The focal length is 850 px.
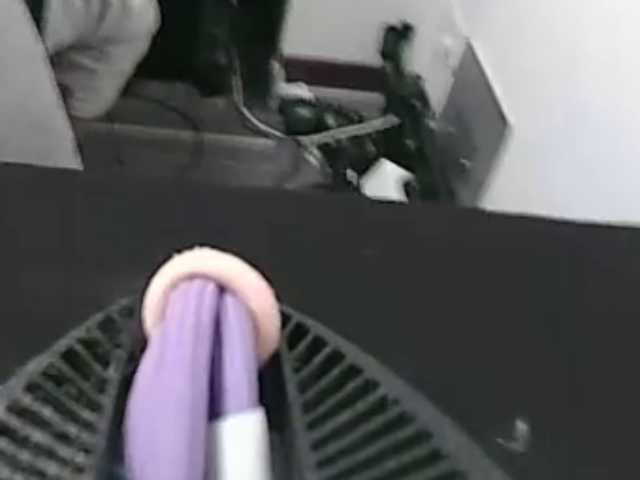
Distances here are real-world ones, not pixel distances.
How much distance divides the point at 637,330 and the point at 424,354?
0.119 metres

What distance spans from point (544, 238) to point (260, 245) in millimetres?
167

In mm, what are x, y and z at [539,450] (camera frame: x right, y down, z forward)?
(100, 96, 412)

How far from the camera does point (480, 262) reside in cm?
48.8

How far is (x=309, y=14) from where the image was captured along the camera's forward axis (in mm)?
1738

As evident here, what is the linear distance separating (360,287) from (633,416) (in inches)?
5.70

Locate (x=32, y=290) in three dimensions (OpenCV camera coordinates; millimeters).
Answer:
(-145, 26, 428)

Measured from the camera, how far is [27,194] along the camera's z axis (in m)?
0.472

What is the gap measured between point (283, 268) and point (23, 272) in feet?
0.447

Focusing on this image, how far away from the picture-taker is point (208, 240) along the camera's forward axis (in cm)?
46.9

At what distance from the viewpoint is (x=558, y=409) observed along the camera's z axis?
429mm

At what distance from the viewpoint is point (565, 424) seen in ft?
1.391

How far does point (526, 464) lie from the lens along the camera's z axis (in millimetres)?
407

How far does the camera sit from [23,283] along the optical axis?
0.431 meters
